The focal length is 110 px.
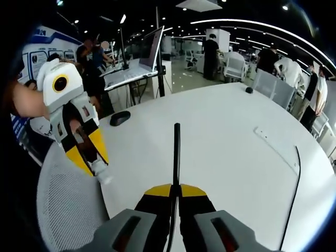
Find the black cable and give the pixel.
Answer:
[176, 152]

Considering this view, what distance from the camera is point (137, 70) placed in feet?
1.786

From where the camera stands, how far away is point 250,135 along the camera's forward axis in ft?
1.182

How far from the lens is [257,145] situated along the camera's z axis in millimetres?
320

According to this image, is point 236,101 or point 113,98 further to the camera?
point 113,98

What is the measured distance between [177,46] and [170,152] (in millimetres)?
5488

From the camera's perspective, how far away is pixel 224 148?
326mm

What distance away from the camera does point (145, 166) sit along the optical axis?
29.2 cm

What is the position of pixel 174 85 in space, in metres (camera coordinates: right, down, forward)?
(0.050, -1.224, 2.842)

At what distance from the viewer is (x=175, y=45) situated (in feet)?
13.425

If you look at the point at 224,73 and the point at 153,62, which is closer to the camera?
the point at 153,62

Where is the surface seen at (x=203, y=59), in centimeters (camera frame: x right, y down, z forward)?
(112.5, -251.1, 324.4)

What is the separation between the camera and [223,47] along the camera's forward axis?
3.884 metres

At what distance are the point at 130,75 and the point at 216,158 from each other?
52.3cm

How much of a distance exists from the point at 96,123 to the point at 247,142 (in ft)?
1.440

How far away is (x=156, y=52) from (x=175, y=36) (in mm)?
5221

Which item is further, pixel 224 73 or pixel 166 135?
pixel 224 73

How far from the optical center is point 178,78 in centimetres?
326.6
